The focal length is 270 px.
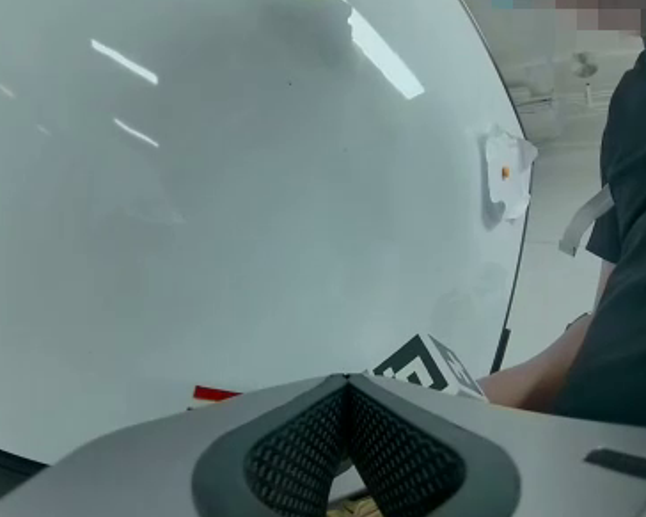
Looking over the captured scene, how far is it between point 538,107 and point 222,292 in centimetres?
267.5

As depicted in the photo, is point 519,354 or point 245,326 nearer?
point 245,326

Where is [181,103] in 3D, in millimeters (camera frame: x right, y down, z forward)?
(-104, -110, 166)

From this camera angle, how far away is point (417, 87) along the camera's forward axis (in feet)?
1.014

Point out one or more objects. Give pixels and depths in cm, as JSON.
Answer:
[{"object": "whiteboard", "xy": [132, 125], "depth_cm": 15.0}]

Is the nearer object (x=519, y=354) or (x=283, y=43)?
(x=283, y=43)

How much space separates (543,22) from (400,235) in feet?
7.014

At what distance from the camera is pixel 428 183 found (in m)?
0.339

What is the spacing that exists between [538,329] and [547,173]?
55.84 inches

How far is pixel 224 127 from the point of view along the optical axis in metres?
0.187

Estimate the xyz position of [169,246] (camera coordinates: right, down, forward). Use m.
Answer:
(-0.108, -0.008, 0.177)

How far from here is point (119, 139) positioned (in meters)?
0.148

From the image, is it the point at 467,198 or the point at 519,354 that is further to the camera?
the point at 519,354

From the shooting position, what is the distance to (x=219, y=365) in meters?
0.205

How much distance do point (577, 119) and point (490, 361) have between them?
94.53 inches

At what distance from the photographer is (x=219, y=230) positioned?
196mm

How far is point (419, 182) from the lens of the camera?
326mm

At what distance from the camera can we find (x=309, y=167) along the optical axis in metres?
0.234
